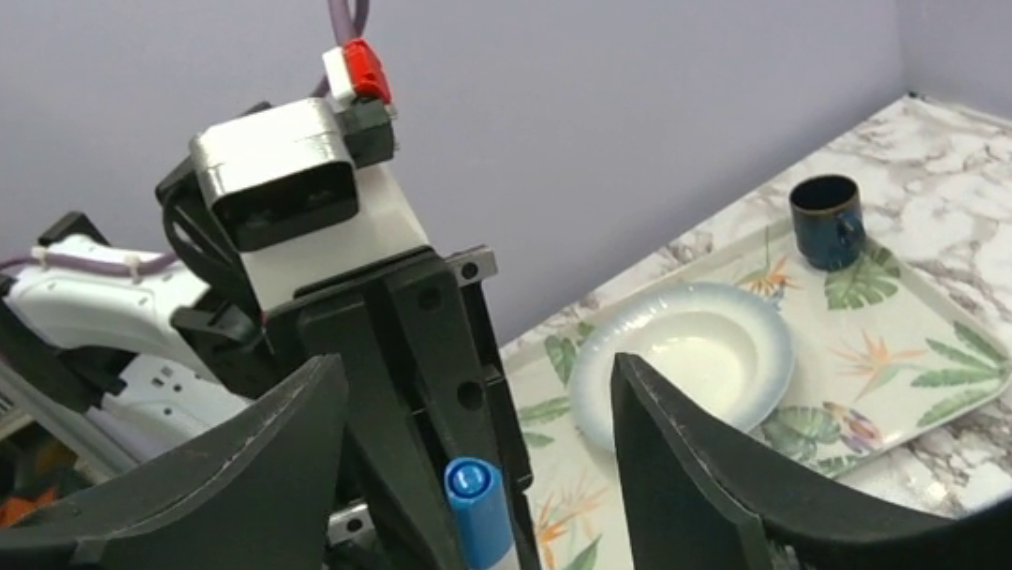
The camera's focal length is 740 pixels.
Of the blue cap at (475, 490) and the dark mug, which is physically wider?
The dark mug.

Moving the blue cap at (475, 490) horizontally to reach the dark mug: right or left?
Right.

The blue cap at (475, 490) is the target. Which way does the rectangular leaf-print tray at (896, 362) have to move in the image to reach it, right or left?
Left.

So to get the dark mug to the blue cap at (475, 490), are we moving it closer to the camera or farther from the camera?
Closer.

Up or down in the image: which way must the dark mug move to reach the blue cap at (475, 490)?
Down.

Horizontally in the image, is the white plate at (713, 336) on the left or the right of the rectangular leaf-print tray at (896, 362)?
Left.

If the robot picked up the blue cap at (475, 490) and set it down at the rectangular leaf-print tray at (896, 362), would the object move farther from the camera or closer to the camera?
Farther.

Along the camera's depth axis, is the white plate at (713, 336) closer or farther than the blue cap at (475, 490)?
Farther.

